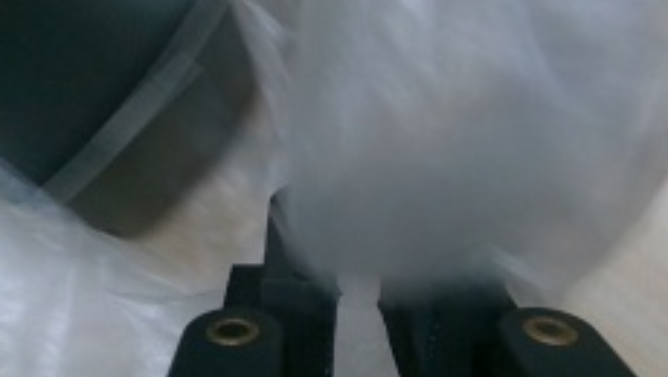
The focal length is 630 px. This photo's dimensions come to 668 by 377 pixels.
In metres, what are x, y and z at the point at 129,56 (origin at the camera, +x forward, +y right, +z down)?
(0.101, -0.033, -0.021)

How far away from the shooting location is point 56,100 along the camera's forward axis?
0.100 meters

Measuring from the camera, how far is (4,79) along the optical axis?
10.1 centimetres

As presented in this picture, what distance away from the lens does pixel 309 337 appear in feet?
0.252

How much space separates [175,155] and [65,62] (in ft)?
0.150

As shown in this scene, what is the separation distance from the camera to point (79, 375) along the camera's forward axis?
0.463 ft

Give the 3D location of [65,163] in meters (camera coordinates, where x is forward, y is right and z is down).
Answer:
(0.100, -0.043, -0.004)

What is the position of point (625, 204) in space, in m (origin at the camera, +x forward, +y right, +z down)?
(0.146, 0.066, 0.004)

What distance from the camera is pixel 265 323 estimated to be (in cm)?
7.2

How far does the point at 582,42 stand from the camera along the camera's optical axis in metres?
0.154

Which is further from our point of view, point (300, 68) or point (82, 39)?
point (300, 68)

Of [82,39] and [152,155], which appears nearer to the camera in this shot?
[82,39]

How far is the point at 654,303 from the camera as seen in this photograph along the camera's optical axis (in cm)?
14.6

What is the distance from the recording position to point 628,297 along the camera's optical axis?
14.6 centimetres

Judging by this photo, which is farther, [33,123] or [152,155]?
[152,155]

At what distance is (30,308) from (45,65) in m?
0.068

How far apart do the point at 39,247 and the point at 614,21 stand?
5.81 inches

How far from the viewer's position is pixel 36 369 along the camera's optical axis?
0.141 m

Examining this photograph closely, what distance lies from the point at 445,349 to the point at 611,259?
0.085m

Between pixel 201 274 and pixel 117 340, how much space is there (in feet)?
0.085
